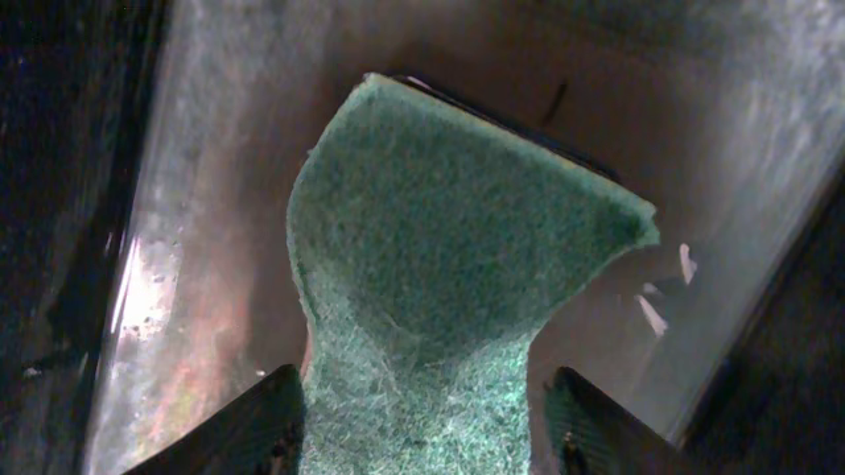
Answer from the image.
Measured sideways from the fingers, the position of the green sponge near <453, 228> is 0.7 centimetres to the right.
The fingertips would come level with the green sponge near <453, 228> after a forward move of 1.5 centimetres.
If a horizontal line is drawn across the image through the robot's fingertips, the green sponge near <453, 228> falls above it.
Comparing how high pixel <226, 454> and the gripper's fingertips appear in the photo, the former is lower.
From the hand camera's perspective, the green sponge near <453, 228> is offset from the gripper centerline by 3.3 centimetres up.
